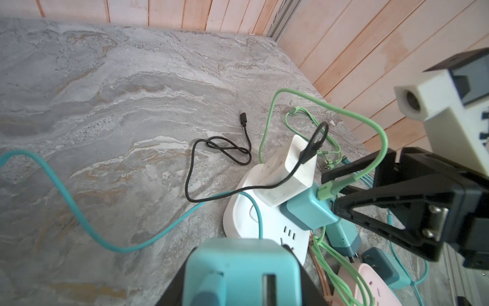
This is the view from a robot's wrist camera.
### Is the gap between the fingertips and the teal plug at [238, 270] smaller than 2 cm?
nope

